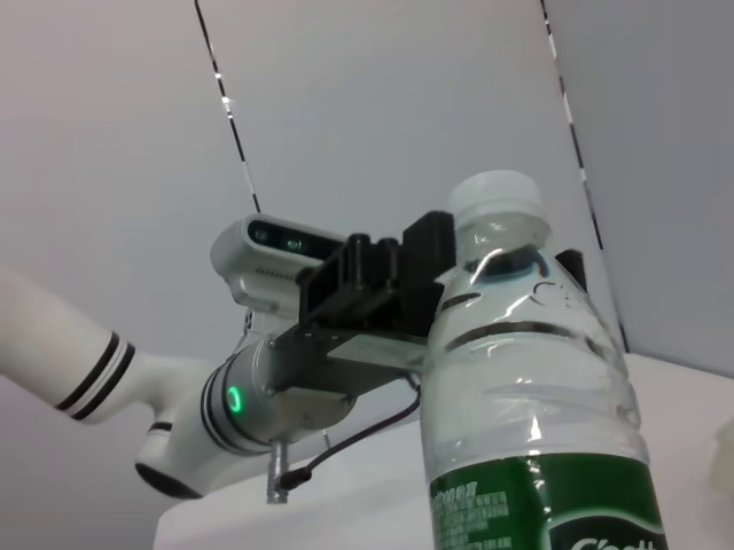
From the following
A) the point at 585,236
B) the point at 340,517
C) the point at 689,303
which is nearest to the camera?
the point at 340,517

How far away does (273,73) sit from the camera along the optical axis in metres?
0.80

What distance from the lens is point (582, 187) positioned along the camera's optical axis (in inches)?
34.71

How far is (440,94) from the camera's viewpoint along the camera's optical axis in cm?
84.2

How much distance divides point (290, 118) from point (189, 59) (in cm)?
12.7

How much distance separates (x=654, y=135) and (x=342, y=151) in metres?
0.34

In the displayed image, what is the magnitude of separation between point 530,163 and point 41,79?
56.6 cm

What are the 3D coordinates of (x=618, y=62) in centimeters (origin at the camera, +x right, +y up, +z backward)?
(26.0, 22.8, -74.7)

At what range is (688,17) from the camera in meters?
0.63

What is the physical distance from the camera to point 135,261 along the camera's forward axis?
780 mm

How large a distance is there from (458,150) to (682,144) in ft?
0.85

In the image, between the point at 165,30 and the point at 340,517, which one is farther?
the point at 165,30

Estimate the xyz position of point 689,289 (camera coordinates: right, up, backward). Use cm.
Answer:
(33.5, -1.4, -74.5)

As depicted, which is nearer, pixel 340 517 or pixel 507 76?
pixel 340 517

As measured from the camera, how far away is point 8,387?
0.76m

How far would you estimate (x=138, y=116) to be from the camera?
0.77 m

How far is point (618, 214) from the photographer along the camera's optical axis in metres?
0.83

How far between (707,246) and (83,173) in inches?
25.80

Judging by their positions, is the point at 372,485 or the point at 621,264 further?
the point at 621,264

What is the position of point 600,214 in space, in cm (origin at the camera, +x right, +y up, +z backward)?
(28.2, 7.7, -87.2)

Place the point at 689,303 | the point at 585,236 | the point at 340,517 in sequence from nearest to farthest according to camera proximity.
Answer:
the point at 340,517
the point at 689,303
the point at 585,236

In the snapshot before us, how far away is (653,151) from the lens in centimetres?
73.4

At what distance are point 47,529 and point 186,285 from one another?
12.18 inches
